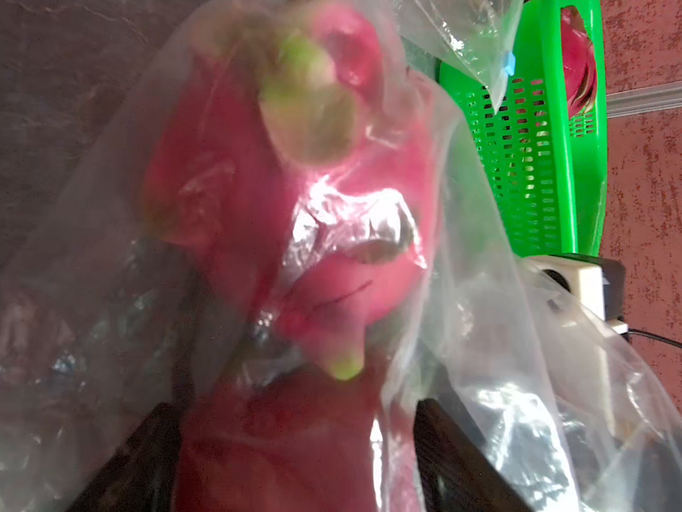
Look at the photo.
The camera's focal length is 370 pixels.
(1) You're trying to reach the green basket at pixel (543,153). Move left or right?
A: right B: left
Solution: A: right
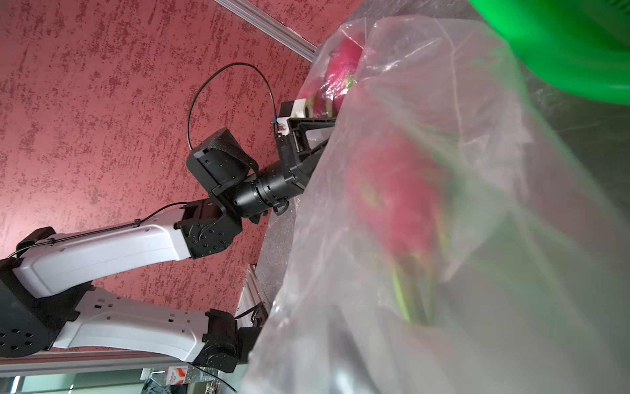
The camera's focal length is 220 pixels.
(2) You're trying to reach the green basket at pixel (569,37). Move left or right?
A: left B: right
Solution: B: right
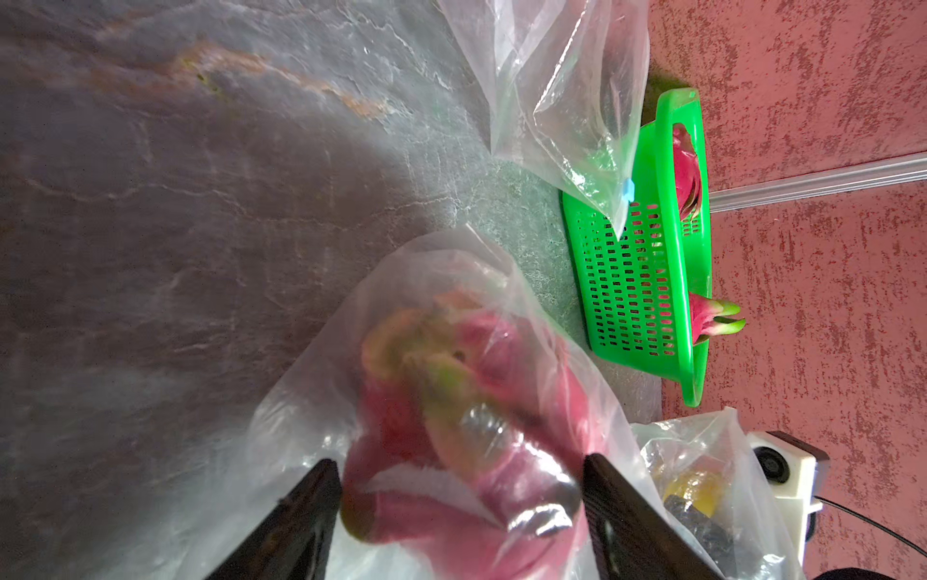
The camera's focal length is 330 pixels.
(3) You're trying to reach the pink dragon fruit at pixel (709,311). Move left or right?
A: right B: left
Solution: A: right
